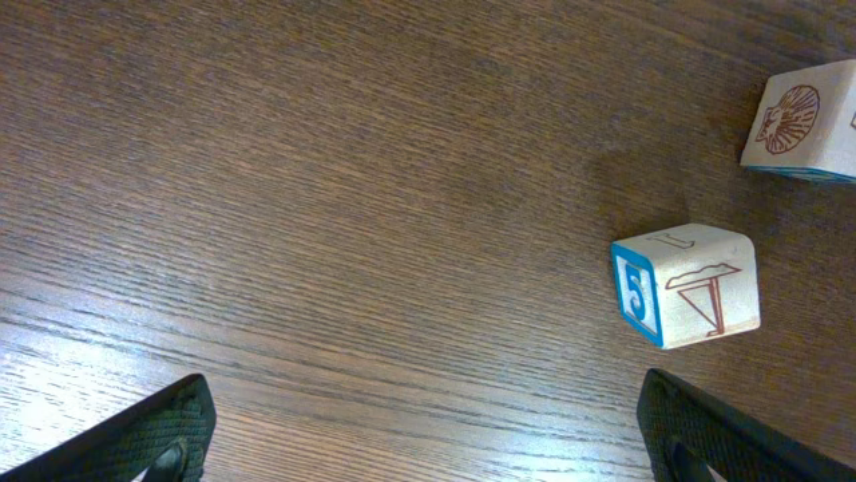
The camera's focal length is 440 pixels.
Q: Left or right: where is the line drawing at pixel <702, 279> relative to the jaws? Answer in JSON.
A: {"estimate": "right"}
Q: Distance the end effector must still advance to draw level with the line drawing at pixel <702, 279>, in metres? Answer in JSON.
A: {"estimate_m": 0.040}
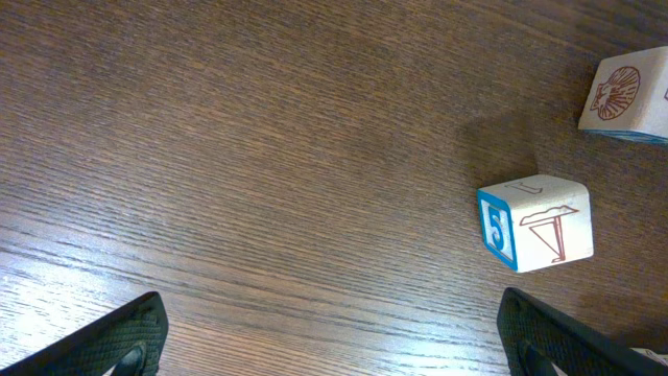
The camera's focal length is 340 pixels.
Q: Left or right: where is the line drawing at pixel <544, 218> relative to the jaws? Answer in JSON.
A: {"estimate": "right"}
Q: Distance the end effector must still advance to draw level with the line drawing at pixel <544, 218>, in metres? Answer in JSON.
A: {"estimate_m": 0.040}
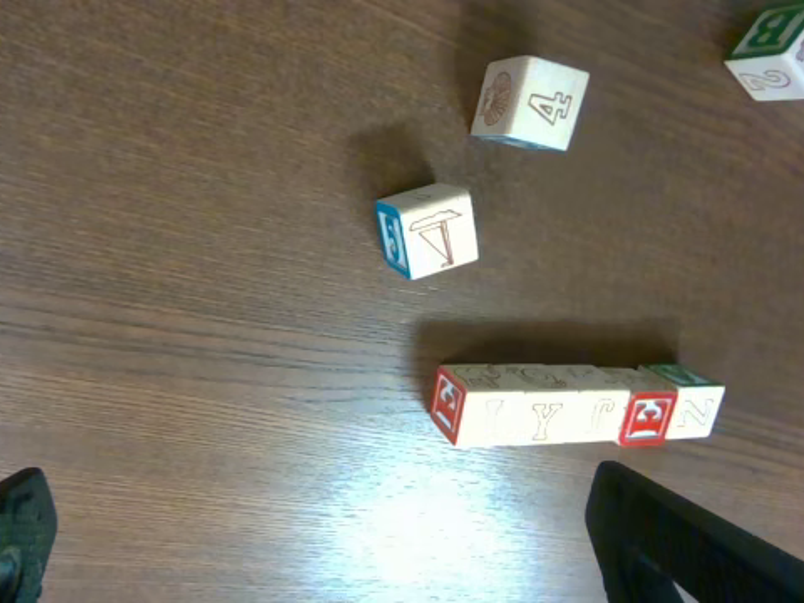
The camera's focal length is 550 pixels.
Q: Left or right: where is the line drawing at pixel <429, 226> relative to the jaws? Answer in JSON.
A: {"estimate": "right"}
Q: Distance the end effector must still advance to draw level with the line drawing at pixel <429, 226>, in metres? Answer in JSON.
A: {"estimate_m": 0.135}
